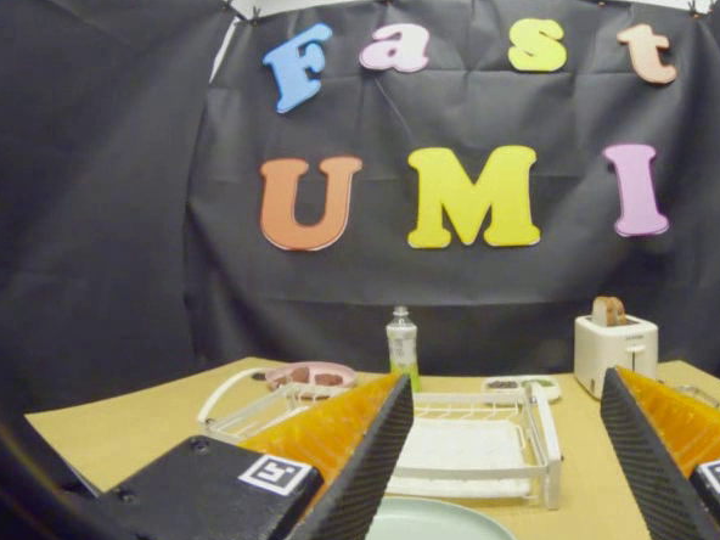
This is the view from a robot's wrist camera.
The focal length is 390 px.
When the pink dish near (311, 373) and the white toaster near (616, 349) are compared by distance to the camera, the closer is the white toaster.
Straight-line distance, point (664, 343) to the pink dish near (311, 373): 92 cm.
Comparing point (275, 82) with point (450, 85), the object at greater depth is point (275, 82).
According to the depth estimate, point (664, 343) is 81 cm from the camera.
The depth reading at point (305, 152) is 111 cm.
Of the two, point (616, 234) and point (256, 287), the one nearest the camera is point (616, 234).
